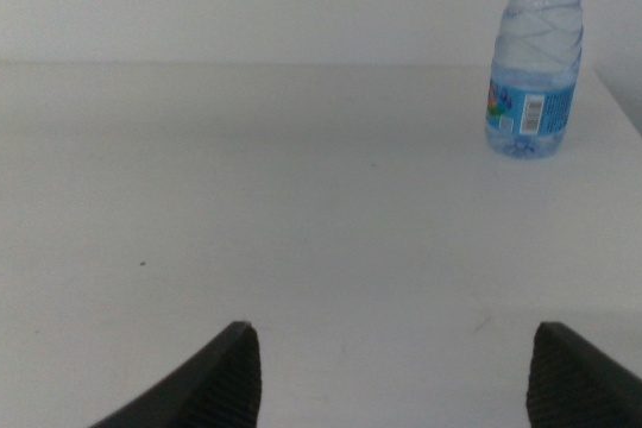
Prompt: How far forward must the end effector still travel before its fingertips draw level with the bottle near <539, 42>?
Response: about 30.8 cm

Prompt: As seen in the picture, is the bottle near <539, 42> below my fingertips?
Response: no

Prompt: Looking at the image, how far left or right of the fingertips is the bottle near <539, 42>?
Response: right by 11.5 cm

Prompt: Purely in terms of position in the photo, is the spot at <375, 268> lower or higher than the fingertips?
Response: higher

